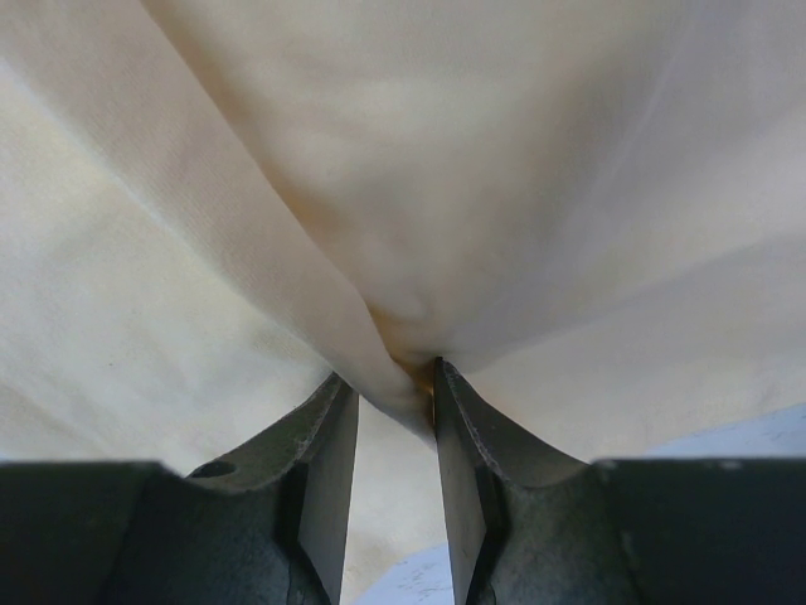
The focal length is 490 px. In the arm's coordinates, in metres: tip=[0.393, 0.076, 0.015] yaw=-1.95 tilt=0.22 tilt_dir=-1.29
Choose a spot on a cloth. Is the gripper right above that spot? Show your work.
Cloth: at (265, 194)
Going straight down, the gripper lands at: (394, 372)
Gap right in the image: about -0.028 m
Gap up in the image: about 0.061 m
Image right, in the arm's axes = (cos(yaw), sin(yaw)) = (cos(-1.95), sin(-1.95)) = (-0.370, -0.929)
Image up, in the arm's axes = (-sin(yaw), cos(yaw)) = (0.929, -0.370)
Move = gap right * image right + gap up * image up = -0.028 * (-0.370, -0.929) + 0.061 * (0.929, -0.370) = (0.067, 0.003) m
New position = tip + move = (0.393, 0.076) + (0.067, 0.003) = (0.460, 0.079) m
Length of the move = sqrt(0.067^2 + 0.003^2) = 0.067 m
Lined up (within 0.02 m)? 0.067 >= 0.02, so no
